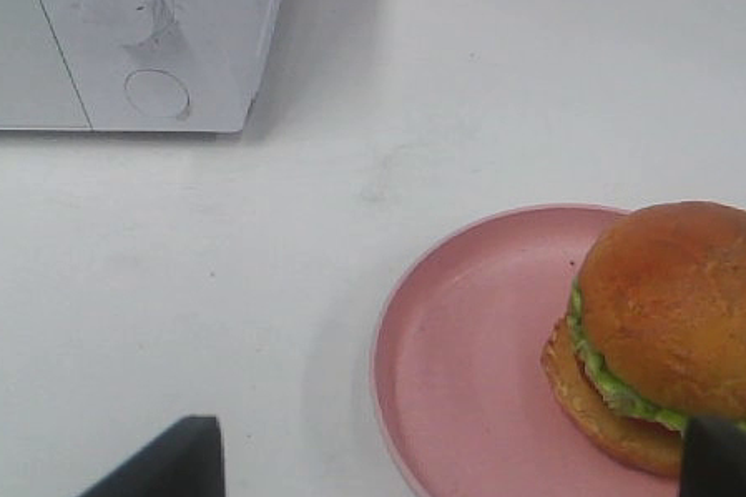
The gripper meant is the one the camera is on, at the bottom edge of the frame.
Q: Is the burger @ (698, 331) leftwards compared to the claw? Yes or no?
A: no
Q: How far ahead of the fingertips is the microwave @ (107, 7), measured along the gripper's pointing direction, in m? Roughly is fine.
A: 0.35 meters
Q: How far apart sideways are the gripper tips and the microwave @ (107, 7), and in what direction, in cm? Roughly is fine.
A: left 17 centimeters
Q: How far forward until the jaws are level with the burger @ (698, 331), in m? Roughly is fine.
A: 0.18 meters
